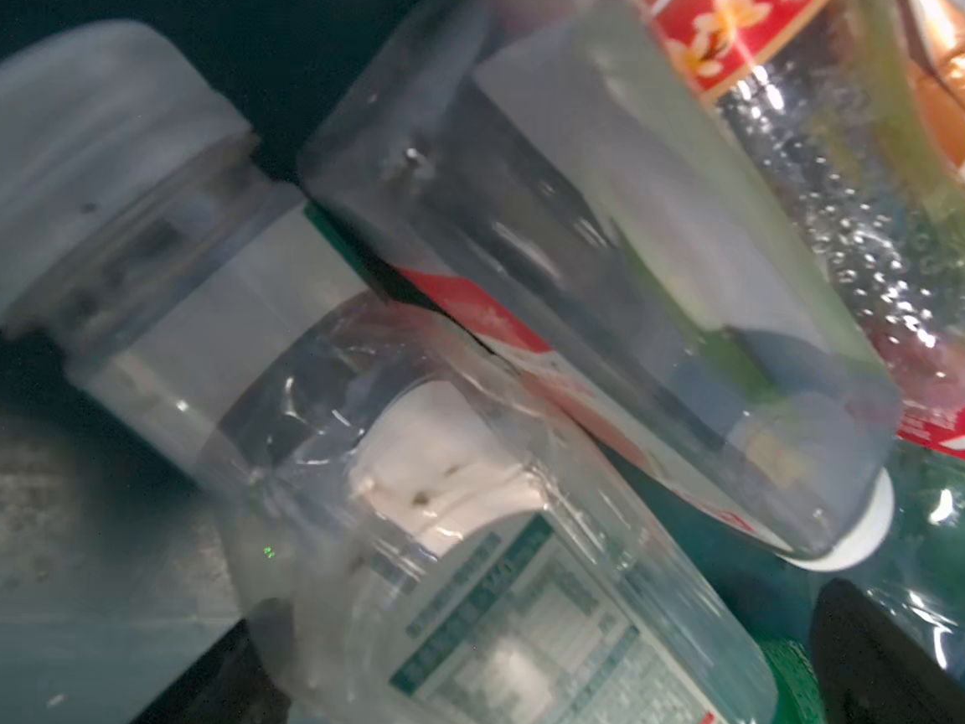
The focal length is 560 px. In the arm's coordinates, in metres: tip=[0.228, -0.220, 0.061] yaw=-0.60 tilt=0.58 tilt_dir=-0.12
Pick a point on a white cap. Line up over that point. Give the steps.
White cap: at (80, 170)
Going straight down, the gripper lands at: (434, 465)
Gap right in the picture ≈ -0.053 m
Gap up in the picture ≈ 0.068 m
Picture right, in the arm's axes = (cos(yaw), sin(yaw)) = (cos(-0.60), sin(-0.60)) = (0.825, -0.565)
Picture up, in the arm's axes = (-sin(yaw), cos(yaw)) = (0.565, 0.825)
Move = gap right · picture right + gap up · picture up = -0.053 · (0.825, -0.565) + 0.068 · (0.565, 0.825) = (-0.005, 0.086) m
Goal = tip + move = (0.228, -0.220) + (-0.005, 0.086) = (0.223, -0.134) m
Distance to move = √((-0.005)² + 0.086²) = 0.086 m
Lined up before the move (within 0.02 m)? 0.086 ≥ 0.02, so no
